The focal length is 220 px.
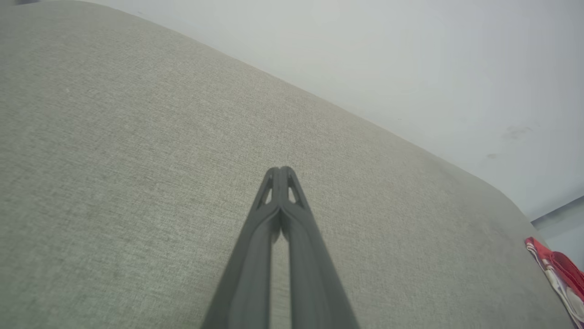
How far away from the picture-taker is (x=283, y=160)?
256mm

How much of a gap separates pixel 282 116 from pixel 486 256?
0.35m

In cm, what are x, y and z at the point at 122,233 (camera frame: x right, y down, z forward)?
(-11.2, 5.2, 14.6)

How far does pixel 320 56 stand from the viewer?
573 millimetres

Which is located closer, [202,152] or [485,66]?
[202,152]

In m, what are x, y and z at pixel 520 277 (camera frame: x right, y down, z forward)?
(0.336, 0.178, 0.305)

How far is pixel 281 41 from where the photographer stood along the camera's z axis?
0.56 metres

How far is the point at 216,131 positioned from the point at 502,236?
0.48 meters

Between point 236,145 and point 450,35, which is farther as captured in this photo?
point 450,35

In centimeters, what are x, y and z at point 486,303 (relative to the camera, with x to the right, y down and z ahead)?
(22.5, 17.0, 24.3)

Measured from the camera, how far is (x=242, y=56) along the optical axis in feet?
1.92

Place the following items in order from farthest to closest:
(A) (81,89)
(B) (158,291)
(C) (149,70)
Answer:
(C) (149,70)
(A) (81,89)
(B) (158,291)

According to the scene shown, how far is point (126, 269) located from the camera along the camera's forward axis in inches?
5.33

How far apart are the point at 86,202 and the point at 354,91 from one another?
610 millimetres

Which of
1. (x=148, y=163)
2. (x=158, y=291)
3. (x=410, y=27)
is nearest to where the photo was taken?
(x=158, y=291)

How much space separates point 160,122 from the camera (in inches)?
8.69

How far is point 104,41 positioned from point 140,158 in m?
0.21

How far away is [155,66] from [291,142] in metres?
0.20

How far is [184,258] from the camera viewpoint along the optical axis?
0.500 ft

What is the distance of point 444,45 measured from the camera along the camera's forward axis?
0.54 metres

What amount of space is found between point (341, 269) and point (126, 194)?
0.606ft

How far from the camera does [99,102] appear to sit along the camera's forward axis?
0.683 feet

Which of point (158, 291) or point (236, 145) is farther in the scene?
point (236, 145)
